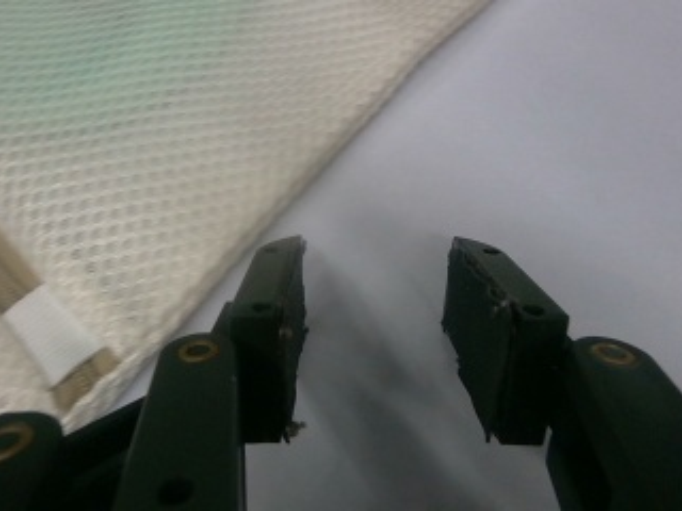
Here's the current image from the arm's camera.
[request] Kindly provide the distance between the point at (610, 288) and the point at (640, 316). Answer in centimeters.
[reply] About 0.9cm apart.
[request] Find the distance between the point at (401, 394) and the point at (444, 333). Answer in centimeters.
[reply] Roughly 1.9cm.
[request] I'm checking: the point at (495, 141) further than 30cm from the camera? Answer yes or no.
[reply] No
